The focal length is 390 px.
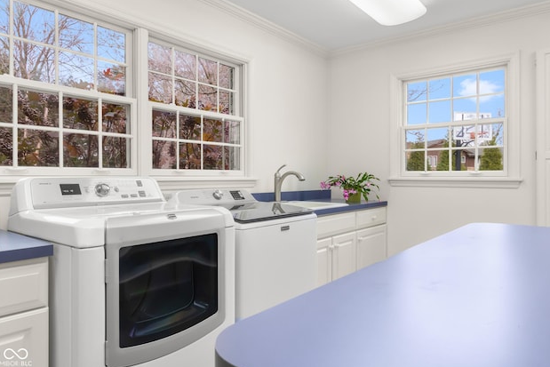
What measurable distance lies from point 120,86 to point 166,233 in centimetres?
143

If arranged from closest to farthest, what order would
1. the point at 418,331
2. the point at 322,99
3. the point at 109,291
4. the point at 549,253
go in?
the point at 418,331, the point at 549,253, the point at 109,291, the point at 322,99

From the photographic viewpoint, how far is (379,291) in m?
0.70

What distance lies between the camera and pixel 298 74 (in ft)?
13.3

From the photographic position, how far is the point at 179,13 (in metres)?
2.89

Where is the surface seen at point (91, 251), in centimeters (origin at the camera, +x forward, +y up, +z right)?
(143, -25, -67)

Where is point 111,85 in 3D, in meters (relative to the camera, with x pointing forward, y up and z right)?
(2.58, 0.64, -1.07)

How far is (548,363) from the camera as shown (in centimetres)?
43

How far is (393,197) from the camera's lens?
159 inches

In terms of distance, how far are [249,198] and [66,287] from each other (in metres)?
1.64

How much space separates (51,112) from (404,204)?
10.4 feet

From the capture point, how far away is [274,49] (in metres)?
3.75

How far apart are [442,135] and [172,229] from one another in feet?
10.1

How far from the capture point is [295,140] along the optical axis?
13.1 feet

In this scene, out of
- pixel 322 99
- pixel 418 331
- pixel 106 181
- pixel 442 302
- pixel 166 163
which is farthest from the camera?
pixel 322 99

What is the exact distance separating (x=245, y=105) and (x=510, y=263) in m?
2.77

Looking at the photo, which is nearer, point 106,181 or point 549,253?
point 549,253

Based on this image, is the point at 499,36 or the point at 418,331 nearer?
the point at 418,331

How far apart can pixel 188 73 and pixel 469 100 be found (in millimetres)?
2594

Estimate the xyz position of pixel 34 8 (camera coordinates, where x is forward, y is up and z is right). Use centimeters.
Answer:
(223, 99, -136)

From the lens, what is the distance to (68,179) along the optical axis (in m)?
2.01

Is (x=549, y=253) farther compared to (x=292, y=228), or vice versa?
(x=292, y=228)

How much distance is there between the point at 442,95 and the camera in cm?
387
